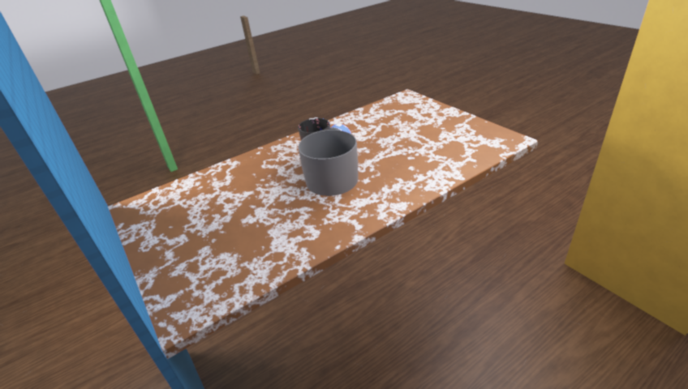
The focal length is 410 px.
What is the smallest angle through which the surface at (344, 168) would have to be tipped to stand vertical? 1°
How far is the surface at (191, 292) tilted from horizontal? 0°
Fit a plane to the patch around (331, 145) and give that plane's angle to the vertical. 1°
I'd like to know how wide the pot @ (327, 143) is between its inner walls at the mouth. 156 mm
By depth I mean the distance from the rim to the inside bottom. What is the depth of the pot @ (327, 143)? 116 mm
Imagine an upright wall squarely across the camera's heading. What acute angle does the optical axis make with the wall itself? 54°
